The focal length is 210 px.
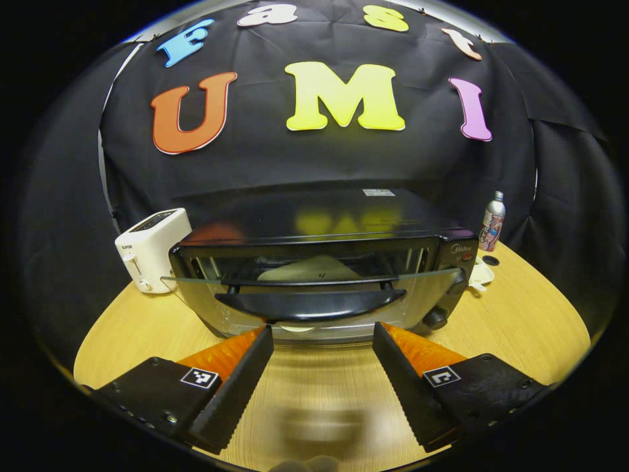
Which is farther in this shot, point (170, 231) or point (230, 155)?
point (230, 155)

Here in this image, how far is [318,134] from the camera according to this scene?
0.484m

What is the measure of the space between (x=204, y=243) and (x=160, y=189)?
20.58 inches

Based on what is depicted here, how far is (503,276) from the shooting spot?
0.316 meters

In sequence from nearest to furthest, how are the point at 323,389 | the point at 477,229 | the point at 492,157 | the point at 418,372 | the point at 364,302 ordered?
the point at 418,372 < the point at 364,302 < the point at 323,389 < the point at 492,157 < the point at 477,229

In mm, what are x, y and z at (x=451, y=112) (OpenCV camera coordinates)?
(418, -446, 436)

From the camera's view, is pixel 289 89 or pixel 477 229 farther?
pixel 477 229

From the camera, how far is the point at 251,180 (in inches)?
20.49

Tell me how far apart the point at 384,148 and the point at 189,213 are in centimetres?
59.1

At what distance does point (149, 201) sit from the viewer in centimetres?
51.4

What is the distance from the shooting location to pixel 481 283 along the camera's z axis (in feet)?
0.986

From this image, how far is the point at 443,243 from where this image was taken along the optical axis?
0.165m

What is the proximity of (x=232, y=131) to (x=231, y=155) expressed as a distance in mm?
81

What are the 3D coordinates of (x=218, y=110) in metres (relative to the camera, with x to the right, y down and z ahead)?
(-0.277, -0.403, 0.445)

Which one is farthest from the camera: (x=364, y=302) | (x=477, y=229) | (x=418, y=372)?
(x=477, y=229)

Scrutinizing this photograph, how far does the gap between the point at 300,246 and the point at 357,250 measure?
0.157ft

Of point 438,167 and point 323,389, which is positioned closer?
point 323,389

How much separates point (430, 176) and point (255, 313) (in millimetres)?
604

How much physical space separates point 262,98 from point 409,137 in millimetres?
424

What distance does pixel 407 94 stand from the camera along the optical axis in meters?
0.438

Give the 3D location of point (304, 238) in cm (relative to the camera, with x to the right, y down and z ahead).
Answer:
(-0.9, 0.3, 17.9)

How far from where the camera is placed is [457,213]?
576mm

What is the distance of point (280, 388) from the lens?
0.620ft
